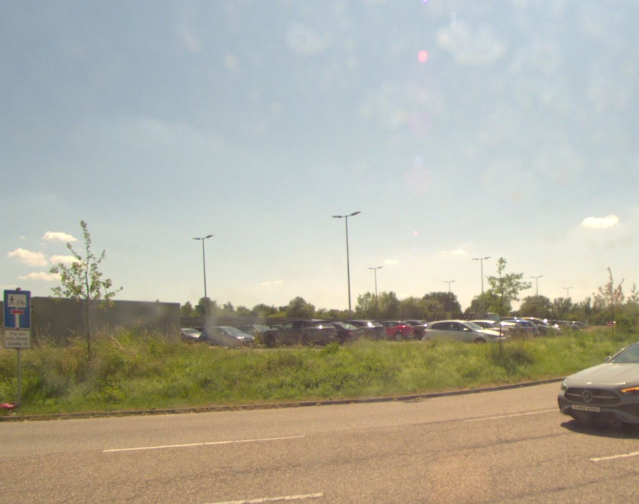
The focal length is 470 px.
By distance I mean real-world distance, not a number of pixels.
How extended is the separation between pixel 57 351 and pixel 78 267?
5286 mm

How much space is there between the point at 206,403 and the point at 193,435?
10.5 ft

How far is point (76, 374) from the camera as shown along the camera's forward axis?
1451 centimetres

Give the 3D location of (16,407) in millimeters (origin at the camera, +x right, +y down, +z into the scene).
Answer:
(-6978, 3765, 12402)

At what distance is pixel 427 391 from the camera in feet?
41.5

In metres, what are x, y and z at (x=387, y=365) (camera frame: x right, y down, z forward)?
(2.26, 3.65, 14.86)

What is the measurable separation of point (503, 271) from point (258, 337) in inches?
684

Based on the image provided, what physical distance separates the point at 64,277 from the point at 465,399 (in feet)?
38.0

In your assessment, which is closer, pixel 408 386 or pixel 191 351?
pixel 408 386

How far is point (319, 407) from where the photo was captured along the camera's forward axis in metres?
11.7

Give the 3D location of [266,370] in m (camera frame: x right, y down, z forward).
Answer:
(-1.46, 3.54, 14.32)

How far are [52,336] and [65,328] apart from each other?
19.9 inches

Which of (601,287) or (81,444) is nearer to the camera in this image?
(81,444)

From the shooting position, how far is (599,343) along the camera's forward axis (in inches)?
908

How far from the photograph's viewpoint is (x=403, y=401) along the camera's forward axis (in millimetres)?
12047

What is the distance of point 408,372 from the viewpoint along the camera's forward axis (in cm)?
1431

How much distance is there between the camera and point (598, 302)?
2658 centimetres

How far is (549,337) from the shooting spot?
82.5ft

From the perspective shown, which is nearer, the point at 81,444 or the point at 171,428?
the point at 81,444

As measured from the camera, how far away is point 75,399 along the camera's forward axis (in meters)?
13.3

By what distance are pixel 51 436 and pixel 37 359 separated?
5606mm

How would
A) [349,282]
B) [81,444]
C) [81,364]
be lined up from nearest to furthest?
1. [81,444]
2. [81,364]
3. [349,282]

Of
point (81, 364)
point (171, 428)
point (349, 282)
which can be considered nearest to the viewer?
point (171, 428)
